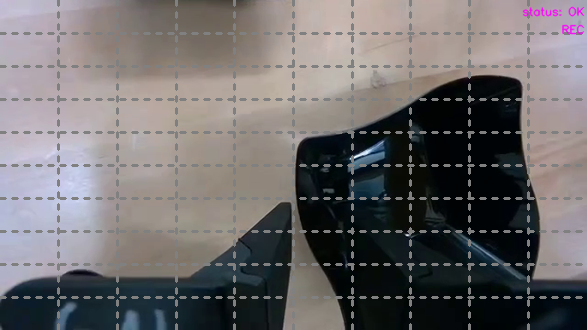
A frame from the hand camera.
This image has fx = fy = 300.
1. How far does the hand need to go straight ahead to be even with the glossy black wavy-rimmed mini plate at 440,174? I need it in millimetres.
31 millimeters.
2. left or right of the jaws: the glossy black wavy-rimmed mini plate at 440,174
My answer: right.
